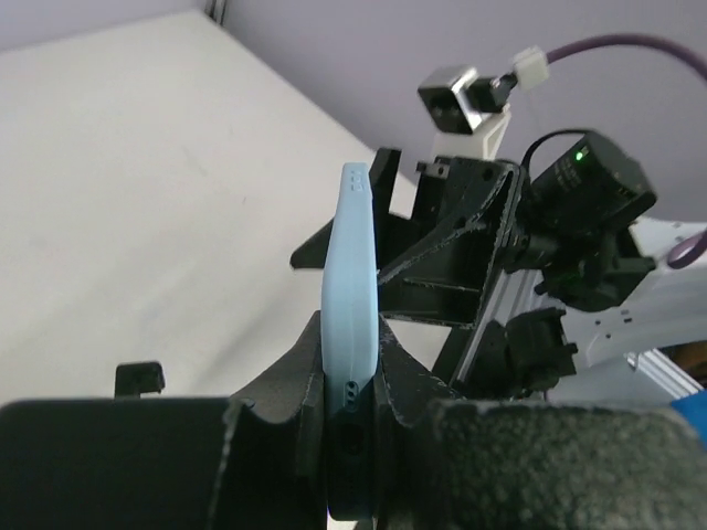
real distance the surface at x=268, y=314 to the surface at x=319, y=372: 17 inches
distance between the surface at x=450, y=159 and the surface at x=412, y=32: 19 inches
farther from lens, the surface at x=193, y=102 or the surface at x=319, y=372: the surface at x=193, y=102
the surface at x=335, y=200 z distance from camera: 26 inches
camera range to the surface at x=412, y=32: 27 inches
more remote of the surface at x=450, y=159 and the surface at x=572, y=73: the surface at x=572, y=73
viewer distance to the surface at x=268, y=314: 20 inches
